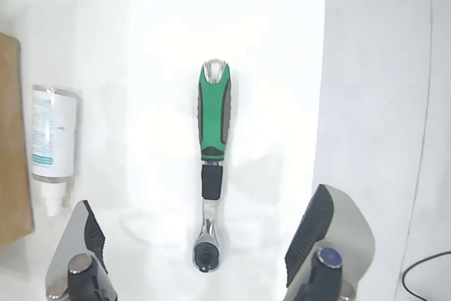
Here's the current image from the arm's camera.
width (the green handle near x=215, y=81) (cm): 2.8
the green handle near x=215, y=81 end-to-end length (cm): 8.8
